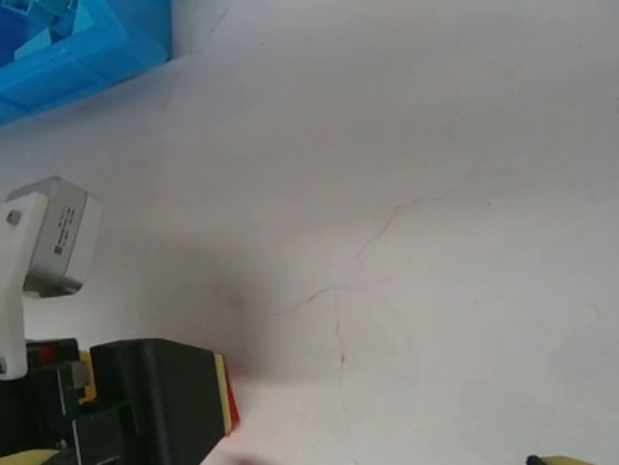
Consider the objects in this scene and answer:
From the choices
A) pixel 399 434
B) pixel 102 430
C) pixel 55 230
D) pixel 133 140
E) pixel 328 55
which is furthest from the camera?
pixel 133 140

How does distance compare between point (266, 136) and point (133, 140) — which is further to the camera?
point (133, 140)

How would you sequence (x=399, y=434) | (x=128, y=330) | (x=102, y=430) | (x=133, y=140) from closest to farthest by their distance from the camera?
(x=102, y=430) → (x=399, y=434) → (x=128, y=330) → (x=133, y=140)

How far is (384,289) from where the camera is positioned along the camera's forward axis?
0.274 metres

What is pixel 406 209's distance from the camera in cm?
27.8

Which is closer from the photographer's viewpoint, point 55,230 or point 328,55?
point 55,230

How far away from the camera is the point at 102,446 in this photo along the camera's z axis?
190 mm

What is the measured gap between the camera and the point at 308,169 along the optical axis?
0.304m

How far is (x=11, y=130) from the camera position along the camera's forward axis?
41.2cm

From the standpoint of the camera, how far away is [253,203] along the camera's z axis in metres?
0.314

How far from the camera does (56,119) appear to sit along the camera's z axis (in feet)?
1.292

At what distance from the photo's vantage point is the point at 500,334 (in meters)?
0.248

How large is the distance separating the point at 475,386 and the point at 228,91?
0.681ft

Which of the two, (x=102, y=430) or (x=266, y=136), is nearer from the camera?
(x=102, y=430)

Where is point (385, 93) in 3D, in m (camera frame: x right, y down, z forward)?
(0.038, -0.069, 0.294)

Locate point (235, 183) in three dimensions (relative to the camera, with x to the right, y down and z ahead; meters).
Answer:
(-0.041, -0.027, 0.322)

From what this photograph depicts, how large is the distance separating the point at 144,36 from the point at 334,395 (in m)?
0.213

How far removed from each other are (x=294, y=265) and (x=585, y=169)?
0.140m

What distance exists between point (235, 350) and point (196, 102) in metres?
0.148

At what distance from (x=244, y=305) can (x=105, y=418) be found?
0.392ft

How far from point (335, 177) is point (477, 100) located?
7.5 cm

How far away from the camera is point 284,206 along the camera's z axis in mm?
306

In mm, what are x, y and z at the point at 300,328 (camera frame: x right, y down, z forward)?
(-4, 48, 288)
